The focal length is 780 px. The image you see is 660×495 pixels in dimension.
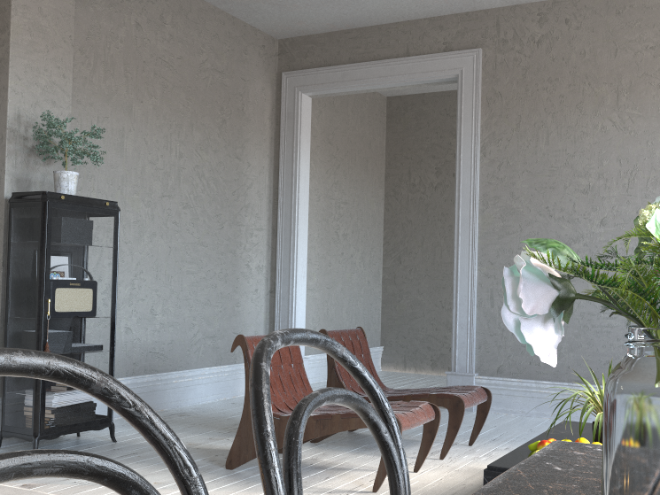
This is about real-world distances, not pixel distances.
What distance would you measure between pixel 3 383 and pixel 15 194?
1.07 metres

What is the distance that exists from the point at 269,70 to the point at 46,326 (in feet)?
12.4

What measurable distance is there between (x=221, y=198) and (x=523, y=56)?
2750 mm

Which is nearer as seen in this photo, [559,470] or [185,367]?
[559,470]

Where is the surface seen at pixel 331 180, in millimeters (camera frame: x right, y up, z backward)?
(22, 713, -8361)

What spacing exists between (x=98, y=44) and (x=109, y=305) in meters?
1.94

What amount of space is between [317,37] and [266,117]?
34.1 inches

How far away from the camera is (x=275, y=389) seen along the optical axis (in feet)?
13.8

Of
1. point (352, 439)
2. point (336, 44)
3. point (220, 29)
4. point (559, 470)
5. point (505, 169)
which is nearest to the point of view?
point (559, 470)

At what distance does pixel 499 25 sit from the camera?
21.0 feet

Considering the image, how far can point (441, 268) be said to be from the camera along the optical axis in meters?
9.02

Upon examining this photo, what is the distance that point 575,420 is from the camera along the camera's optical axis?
19.3 feet

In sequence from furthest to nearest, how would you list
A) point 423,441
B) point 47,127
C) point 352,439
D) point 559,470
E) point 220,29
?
point 220,29 > point 352,439 > point 47,127 > point 423,441 > point 559,470

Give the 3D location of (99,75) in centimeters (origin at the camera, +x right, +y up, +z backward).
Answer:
(-159, 119, -557)

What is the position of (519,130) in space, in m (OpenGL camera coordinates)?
(1.52, 0.94, -6.26)

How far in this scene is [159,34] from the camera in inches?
240

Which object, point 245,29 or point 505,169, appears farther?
point 245,29

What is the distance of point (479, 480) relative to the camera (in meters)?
3.98

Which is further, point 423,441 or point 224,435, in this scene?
point 224,435

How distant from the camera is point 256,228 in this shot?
23.5 feet

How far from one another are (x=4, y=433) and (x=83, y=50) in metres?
2.58

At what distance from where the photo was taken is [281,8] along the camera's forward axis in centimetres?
666

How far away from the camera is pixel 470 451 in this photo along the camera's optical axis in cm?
471
